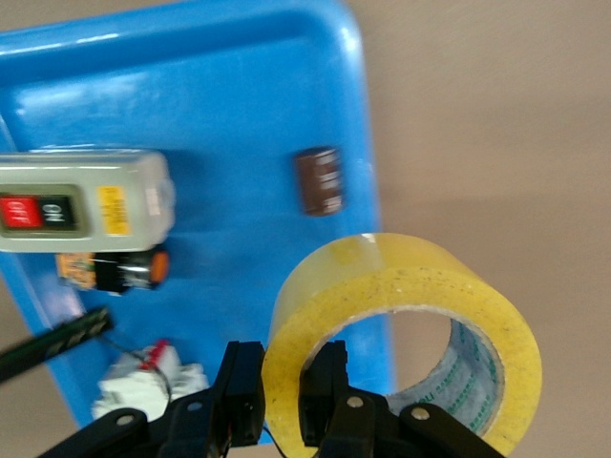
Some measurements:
The distance separating the tape at <405, 320> and the spot at pixel <320, 428> is roughly 8.3 inches.
The distance separating the grey switch box at <81, 202> and the small dark brown block at <318, 179> is roughly 5.6 inches.
The distance separating the spot at pixel <164, 28> and the spot at pixel <540, 438> is roughly 18.6 inches.
The distance separating the spot at pixel <162, 141> and the spot at pixel <393, 131> is roughly 6.3 inches.
The distance separating the spot at pixel <219, 317> and the spot at pixel <536, 178> is roughly 10.5 inches.
